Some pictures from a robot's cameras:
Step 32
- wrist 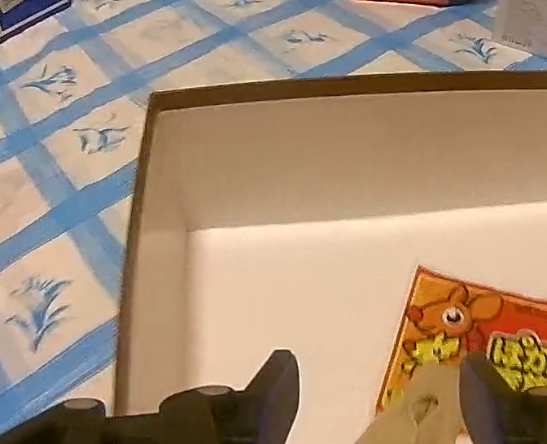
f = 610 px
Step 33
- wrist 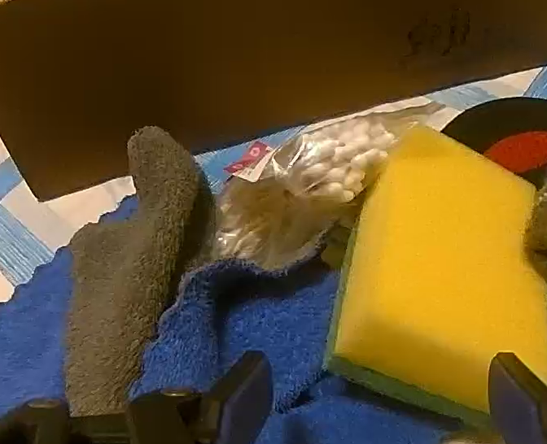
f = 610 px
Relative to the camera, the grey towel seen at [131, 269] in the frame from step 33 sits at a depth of 0.247 metres.
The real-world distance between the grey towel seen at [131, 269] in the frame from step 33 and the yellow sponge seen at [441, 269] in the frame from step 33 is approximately 0.127 metres.
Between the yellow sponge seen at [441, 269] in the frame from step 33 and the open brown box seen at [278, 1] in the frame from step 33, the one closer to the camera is the yellow sponge.
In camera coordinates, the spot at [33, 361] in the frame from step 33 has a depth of 0.252 metres.
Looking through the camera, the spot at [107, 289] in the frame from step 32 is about 0.389 metres away.
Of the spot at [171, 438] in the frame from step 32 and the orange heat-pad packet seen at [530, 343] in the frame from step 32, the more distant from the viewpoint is the orange heat-pad packet seen at [530, 343] in the frame from step 32.
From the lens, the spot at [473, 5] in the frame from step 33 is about 0.293 metres away.
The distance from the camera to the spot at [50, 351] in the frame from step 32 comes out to 0.360 metres.
